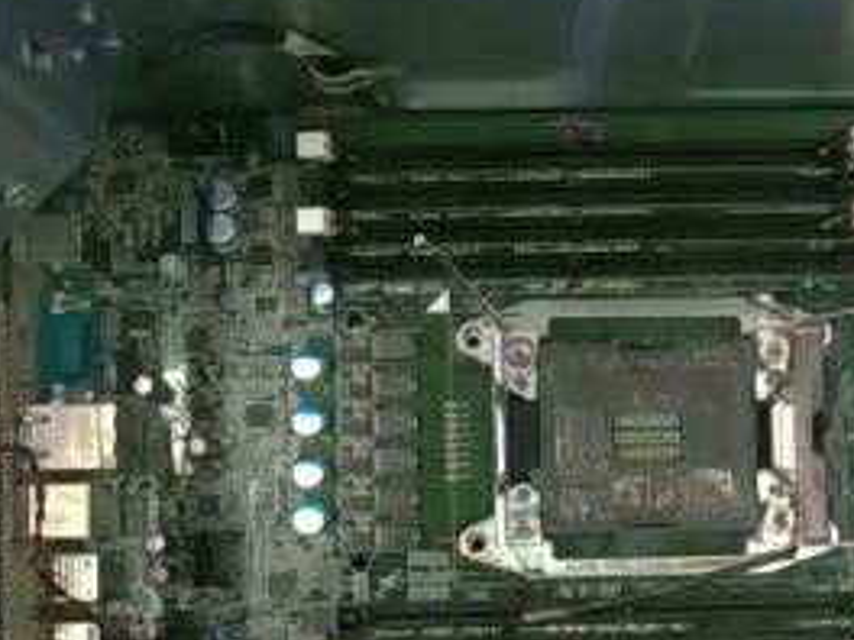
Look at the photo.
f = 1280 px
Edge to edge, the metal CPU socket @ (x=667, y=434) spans 3.4 inches.
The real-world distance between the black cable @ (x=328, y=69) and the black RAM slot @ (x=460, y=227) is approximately 2.2 inches.
